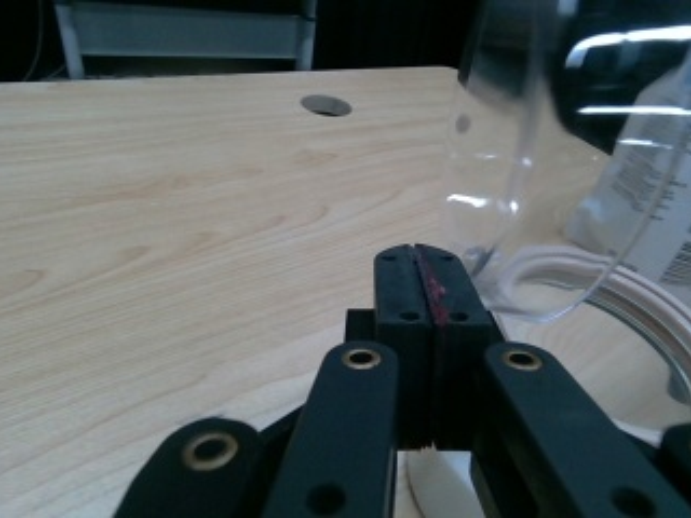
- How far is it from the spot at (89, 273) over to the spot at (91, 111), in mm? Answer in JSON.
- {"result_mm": 188}
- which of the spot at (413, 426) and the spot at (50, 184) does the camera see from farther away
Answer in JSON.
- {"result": "spot at (50, 184)"}
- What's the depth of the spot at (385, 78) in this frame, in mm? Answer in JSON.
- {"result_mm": 541}
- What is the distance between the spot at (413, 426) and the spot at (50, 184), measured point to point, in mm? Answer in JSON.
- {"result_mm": 297}
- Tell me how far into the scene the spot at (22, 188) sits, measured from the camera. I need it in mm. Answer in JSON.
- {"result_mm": 287}
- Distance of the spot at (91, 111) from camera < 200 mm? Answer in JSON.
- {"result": false}
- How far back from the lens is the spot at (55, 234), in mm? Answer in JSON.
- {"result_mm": 262}
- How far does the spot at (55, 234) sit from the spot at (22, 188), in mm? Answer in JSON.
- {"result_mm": 51}
